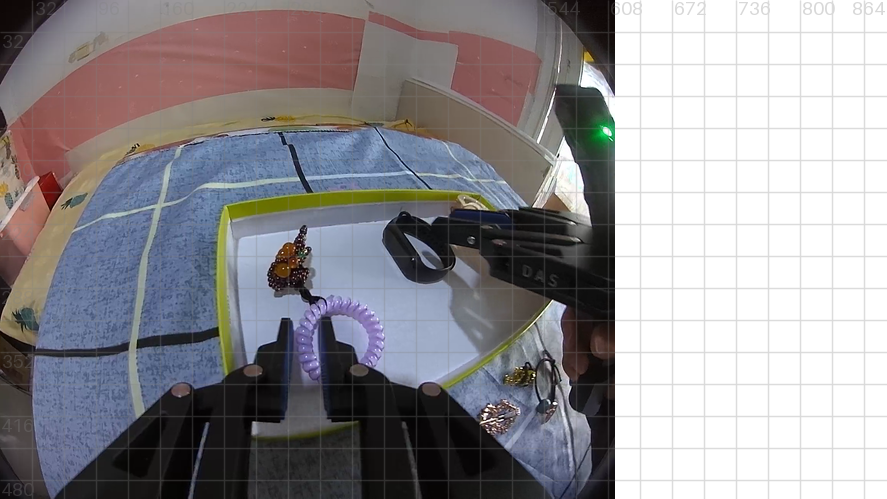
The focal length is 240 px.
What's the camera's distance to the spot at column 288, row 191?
roughly 23.2 centimetres
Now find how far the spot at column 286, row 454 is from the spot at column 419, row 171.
roughly 35.5 centimetres
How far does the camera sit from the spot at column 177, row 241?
roughly 17.5 centimetres
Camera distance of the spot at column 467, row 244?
roughly 13.0 centimetres
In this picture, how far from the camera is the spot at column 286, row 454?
roughly 9.0 centimetres
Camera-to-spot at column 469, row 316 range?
roughly 14.6 centimetres
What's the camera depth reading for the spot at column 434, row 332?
roughly 13.7 centimetres
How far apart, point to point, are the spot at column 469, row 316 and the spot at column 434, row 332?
roughly 4.1 centimetres
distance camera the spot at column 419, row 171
roughly 29.5 centimetres
